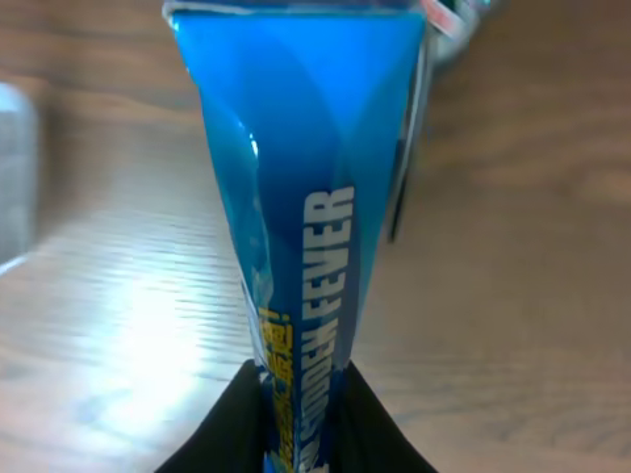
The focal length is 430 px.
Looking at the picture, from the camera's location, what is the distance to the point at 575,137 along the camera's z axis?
0.834 feet

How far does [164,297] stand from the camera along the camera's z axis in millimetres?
282

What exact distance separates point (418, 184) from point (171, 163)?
0.15 metres

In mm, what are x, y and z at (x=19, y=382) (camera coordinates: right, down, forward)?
(-217, 107, 300)

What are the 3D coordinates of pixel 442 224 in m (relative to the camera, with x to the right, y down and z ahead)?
(0.078, -0.008, 0.268)

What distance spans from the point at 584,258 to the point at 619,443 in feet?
0.48

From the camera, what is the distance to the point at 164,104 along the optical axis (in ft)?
0.82

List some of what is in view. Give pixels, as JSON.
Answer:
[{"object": "blue packet", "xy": [301, 197]}]

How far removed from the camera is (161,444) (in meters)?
0.31

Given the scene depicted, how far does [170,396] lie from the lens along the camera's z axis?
302 millimetres

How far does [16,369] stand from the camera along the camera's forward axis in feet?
0.97

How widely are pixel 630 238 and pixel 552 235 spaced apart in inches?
1.88

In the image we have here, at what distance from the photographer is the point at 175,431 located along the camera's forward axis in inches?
12.19

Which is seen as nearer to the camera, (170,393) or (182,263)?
(182,263)

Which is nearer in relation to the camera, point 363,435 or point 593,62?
point 363,435

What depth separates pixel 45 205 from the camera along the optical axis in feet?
0.87

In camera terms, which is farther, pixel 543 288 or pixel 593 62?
pixel 543 288

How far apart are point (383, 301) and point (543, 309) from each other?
0.10 meters
